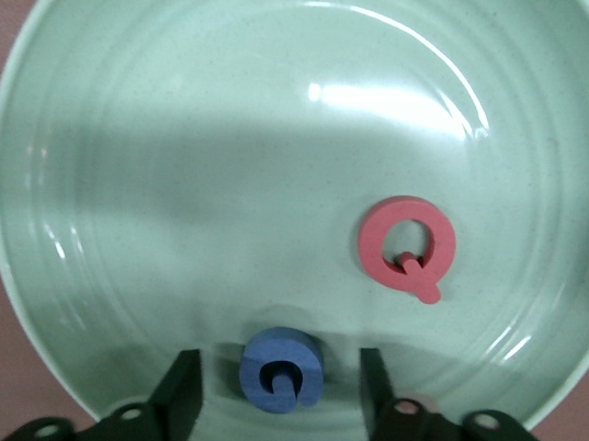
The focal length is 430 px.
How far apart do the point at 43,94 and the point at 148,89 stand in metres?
0.031

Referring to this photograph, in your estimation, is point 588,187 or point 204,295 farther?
point 204,295

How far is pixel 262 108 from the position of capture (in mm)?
143

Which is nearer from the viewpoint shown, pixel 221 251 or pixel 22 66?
pixel 22 66

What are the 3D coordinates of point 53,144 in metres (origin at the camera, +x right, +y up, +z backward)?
(-0.079, 0.025, -0.140)

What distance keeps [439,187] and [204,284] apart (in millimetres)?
91

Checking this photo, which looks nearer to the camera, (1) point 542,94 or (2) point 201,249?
(1) point 542,94

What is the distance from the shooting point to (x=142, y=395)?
158 mm

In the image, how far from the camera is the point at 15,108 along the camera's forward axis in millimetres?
129

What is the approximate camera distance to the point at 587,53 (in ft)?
0.379

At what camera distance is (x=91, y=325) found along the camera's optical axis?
155 millimetres

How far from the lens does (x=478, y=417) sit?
0.344 ft

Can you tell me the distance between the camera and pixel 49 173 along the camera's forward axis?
0.143m

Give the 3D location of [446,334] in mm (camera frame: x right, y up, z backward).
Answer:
(55, -41, -153)

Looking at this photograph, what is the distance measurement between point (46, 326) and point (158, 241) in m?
0.046

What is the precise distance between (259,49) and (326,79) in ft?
0.079

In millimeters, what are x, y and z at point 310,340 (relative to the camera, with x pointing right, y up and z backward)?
(6, -44, -156)

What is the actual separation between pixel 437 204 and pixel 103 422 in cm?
11.9

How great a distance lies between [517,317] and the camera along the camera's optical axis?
0.147 metres

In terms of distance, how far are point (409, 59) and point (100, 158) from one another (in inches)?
4.30

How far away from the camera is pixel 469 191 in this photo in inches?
5.62
